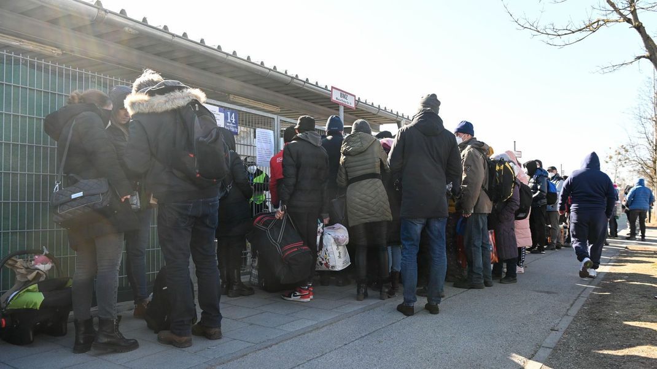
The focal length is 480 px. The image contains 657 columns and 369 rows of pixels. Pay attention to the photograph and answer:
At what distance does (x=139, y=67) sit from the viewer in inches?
270

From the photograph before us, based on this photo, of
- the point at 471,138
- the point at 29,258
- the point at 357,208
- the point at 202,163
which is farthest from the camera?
the point at 471,138

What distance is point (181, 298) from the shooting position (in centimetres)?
364

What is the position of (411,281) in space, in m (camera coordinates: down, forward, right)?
(0.96, 4.77, 0.81)

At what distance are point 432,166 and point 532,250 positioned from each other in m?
7.21

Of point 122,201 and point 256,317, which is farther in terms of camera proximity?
point 256,317

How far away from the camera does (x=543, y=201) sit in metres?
9.96

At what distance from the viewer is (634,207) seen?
1441 centimetres

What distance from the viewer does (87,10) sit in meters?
5.03

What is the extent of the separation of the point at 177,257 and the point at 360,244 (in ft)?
7.43

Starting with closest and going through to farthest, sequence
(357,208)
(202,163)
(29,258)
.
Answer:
(202,163), (29,258), (357,208)

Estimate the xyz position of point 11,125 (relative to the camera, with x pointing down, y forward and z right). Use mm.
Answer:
(-514, 4203, -2747)

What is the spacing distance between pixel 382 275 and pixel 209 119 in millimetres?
2690

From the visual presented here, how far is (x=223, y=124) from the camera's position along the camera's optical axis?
5820 millimetres

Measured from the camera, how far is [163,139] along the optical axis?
3.60 meters

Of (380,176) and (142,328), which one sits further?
(380,176)

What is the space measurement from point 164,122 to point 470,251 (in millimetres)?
4186

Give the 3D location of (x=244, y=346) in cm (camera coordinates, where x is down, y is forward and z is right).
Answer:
(125, 373, -65)

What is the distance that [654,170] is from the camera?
2569 centimetres

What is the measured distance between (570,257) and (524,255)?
9.15 ft

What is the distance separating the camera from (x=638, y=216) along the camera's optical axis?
16.3 metres

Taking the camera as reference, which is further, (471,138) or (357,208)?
(471,138)

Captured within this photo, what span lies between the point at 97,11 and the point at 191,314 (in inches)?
136
